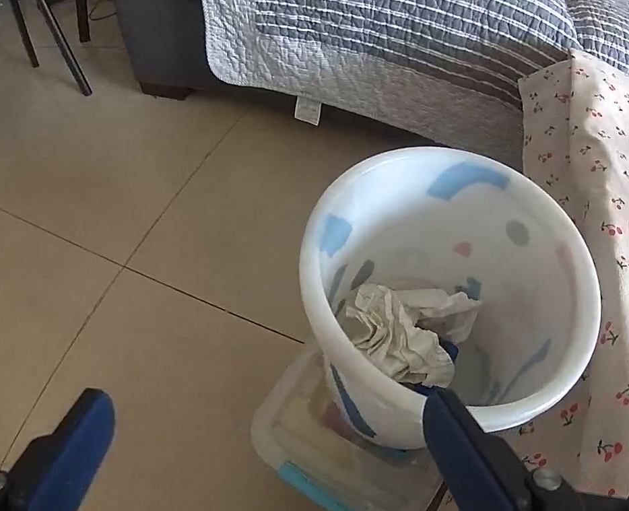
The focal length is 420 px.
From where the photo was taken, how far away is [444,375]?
0.983 ft

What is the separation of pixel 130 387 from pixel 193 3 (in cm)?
59.6

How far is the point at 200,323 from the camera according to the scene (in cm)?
52.7

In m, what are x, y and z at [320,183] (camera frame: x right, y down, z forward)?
(0.011, -0.118, 0.672)

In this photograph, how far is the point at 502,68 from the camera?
18.39 inches

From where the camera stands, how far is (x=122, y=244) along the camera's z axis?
593 millimetres

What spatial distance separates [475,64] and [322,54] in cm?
22.1

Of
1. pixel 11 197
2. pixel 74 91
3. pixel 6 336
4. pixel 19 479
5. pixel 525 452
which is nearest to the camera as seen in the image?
pixel 19 479

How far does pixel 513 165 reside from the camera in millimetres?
576

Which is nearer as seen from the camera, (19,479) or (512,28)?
(19,479)

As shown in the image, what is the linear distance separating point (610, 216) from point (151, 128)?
766 millimetres

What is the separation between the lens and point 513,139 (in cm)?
54.3

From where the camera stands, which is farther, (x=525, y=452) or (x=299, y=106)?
(x=299, y=106)

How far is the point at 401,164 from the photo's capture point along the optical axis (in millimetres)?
272

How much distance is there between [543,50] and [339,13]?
27.5 centimetres

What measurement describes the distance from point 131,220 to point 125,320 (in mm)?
179

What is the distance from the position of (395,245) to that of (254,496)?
1.050 feet

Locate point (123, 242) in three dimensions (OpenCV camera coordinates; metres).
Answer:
(-0.294, -0.024, 0.595)

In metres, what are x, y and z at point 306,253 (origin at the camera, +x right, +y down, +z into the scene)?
(-0.005, -0.001, 0.225)

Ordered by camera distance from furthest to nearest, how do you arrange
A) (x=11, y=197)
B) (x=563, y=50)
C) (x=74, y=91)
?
(x=74, y=91)
(x=11, y=197)
(x=563, y=50)

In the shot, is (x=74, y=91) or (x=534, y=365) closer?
(x=534, y=365)

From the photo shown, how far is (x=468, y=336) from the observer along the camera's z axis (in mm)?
370

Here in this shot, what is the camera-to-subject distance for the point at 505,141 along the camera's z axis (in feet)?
1.810
